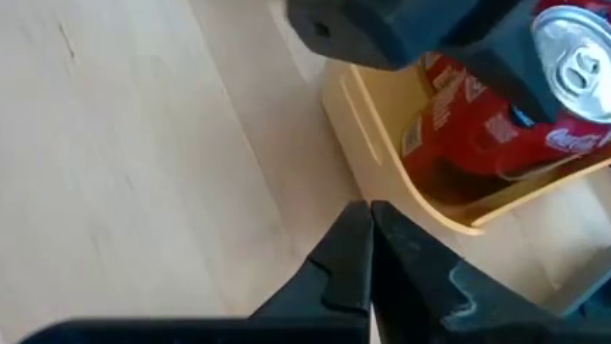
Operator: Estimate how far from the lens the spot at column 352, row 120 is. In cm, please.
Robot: 23.8
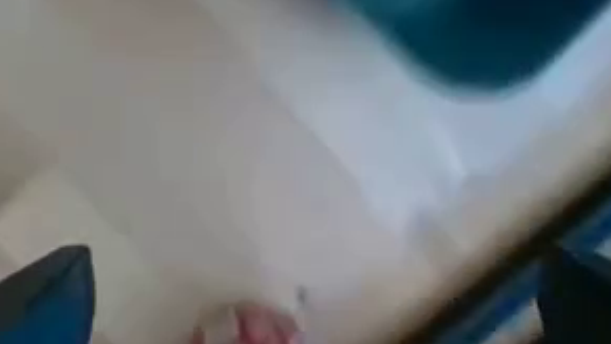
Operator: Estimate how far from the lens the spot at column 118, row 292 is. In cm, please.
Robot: 32.3
